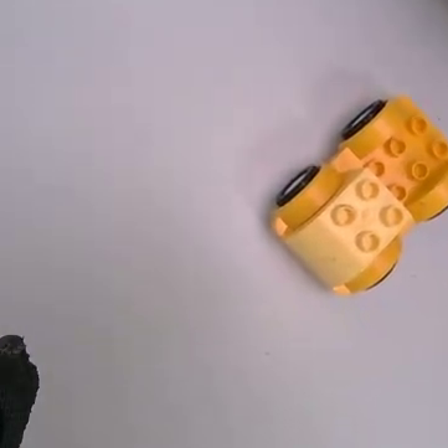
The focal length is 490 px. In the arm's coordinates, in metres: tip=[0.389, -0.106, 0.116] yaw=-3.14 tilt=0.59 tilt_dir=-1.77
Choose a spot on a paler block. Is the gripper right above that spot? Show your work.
Paler block: pixel (351, 228)
Where the gripper would land: (226, 295)
Error right in the image: about 0.053 m
Error up in the image: about 0.031 m
Image right, in the arm's axes = (cos(yaw), sin(yaw)) = (cos(-3.14), sin(-3.14)) = (-1.000, -0.002)
Image up, in the arm's axes = (-sin(yaw), cos(yaw)) = (0.002, -1.000)
Move = error right * image right + error up * image up = 0.053 * (-1.000, -0.002) + 0.031 * (0.002, -1.000) = (-0.053, -0.031) m
Target = tip + move = (0.389, -0.106) + (-0.053, -0.031) = (0.336, -0.137) m
Distance to move = sqrt((-0.053)^2 + (-0.031)^2) = 0.061 m
Lined up (within 0.02 m)? 0.061 >= 0.02, so no
